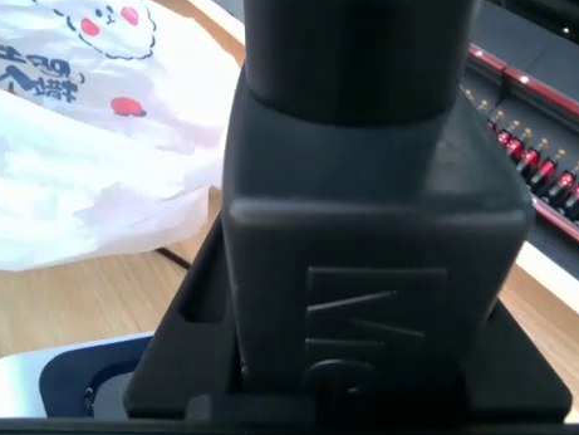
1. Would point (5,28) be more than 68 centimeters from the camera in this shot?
Nope
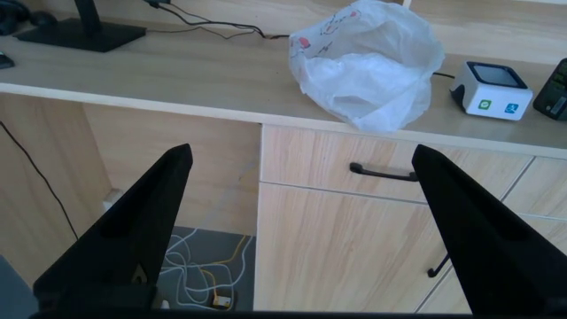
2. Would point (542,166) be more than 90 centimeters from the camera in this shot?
Nope
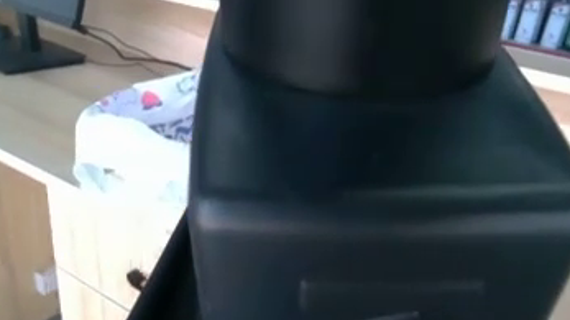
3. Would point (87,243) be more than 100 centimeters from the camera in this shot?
Nope
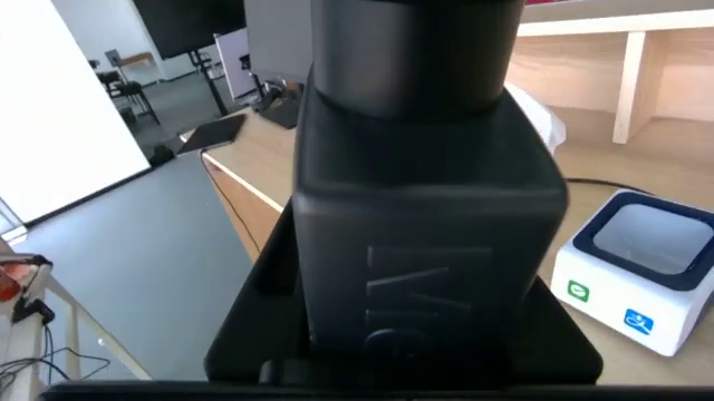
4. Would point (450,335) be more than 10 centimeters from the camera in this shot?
Nope
